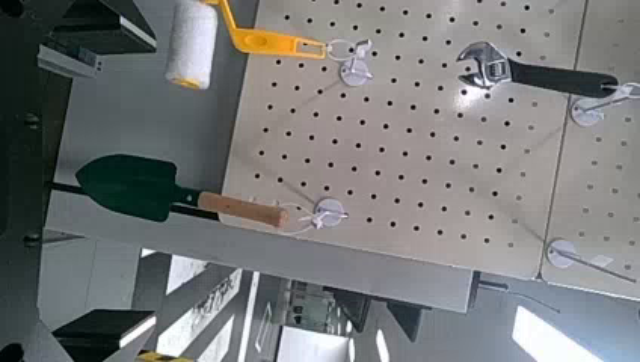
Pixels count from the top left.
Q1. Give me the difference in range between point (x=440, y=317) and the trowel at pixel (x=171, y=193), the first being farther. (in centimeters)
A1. by 247 cm

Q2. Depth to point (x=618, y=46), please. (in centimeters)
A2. Point (x=618, y=46) sits about 39 cm away.

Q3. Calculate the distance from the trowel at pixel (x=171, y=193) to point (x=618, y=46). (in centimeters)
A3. Approximately 54 cm.

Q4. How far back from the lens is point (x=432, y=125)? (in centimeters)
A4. The depth is 40 cm.

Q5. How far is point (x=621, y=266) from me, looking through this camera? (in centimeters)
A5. Point (x=621, y=266) sits about 38 cm away.

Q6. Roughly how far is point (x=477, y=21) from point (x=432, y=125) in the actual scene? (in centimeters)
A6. roughly 14 cm

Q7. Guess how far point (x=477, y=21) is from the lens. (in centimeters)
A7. The camera is 40 cm from point (x=477, y=21).

